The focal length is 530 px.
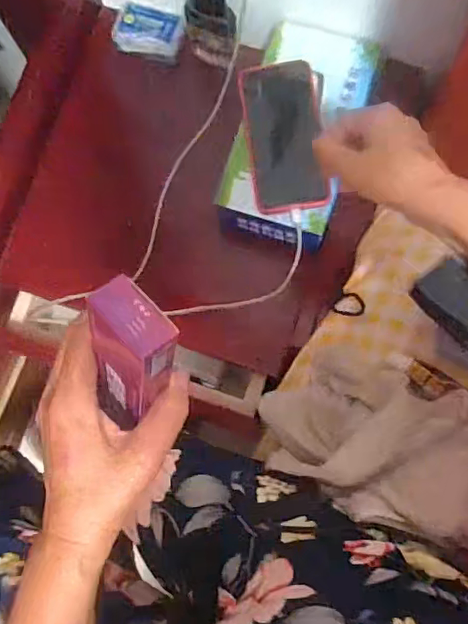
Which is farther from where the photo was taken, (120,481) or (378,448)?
(378,448)

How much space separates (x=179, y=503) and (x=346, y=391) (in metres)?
0.18

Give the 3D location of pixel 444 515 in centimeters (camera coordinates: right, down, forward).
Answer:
(16.8, 16.3, 41.7)

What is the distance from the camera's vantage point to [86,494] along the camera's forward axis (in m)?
0.28

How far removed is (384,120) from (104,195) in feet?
1.54

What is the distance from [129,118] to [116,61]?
0.231 ft

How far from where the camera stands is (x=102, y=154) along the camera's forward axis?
2.499ft

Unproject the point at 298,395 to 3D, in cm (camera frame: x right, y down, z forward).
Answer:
(6.2, 8.0, 50.5)

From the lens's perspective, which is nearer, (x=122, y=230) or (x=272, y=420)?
(x=272, y=420)

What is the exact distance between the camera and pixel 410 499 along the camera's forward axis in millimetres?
423

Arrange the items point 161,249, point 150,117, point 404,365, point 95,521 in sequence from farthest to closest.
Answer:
point 150,117 → point 161,249 → point 404,365 → point 95,521

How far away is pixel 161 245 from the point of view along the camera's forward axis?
2.276 feet

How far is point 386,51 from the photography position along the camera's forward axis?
2.050 ft

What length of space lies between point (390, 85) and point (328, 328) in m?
0.30

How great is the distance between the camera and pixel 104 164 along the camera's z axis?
766 millimetres

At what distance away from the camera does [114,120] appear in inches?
29.86

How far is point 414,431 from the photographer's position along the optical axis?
43.7cm

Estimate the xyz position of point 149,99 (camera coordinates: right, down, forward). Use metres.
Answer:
(-0.116, -0.290, 0.762)

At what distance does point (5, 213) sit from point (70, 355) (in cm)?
44.9

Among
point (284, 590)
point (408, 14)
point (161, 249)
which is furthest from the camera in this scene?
point (161, 249)

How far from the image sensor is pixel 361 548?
0.40 meters

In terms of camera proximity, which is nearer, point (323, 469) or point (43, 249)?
point (323, 469)

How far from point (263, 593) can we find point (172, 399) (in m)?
0.19
